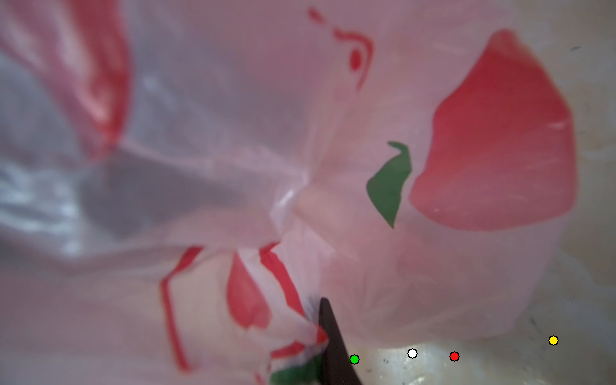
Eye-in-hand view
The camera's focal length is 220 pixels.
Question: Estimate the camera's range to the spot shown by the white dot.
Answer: approx. 11.8 cm

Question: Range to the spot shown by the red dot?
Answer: approx. 11.1 cm

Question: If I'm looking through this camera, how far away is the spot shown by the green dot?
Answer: approx. 13.0 cm

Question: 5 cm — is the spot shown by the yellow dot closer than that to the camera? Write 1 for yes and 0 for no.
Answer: 0

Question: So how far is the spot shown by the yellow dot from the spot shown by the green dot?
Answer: approx. 9.5 cm

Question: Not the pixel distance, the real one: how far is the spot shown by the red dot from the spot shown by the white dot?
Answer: approx. 2.0 cm

